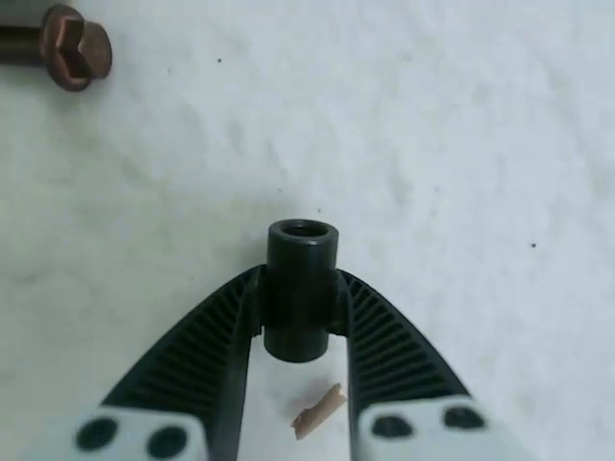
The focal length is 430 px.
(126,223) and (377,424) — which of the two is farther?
(126,223)

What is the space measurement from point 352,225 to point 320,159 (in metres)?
0.022

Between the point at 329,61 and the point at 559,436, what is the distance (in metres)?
0.140

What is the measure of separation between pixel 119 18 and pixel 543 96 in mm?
127

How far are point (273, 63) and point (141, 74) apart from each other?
39 mm

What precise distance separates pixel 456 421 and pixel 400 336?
25 millimetres

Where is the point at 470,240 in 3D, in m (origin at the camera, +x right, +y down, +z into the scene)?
(0.047, 0.003, 0.134)

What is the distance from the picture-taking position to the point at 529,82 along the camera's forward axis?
0.424ft

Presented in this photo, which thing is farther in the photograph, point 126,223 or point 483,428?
point 126,223

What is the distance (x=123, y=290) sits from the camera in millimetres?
135

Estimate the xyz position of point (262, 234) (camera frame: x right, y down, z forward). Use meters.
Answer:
(-0.017, 0.001, 0.133)

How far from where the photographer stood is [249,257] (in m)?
0.134

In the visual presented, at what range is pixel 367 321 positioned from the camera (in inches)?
4.12

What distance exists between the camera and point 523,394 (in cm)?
14.0

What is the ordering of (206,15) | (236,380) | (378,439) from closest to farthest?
1. (378,439)
2. (236,380)
3. (206,15)

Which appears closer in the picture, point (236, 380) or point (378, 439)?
point (378, 439)

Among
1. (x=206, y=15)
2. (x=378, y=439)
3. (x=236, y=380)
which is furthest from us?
(x=206, y=15)

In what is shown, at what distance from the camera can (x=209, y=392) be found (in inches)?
3.33

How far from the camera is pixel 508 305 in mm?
137

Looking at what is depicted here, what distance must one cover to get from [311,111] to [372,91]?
0.75 inches

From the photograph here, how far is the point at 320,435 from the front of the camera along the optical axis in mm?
141

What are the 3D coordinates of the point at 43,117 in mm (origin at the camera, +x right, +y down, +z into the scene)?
(-82, -34, 129)

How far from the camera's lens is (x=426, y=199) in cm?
13.3
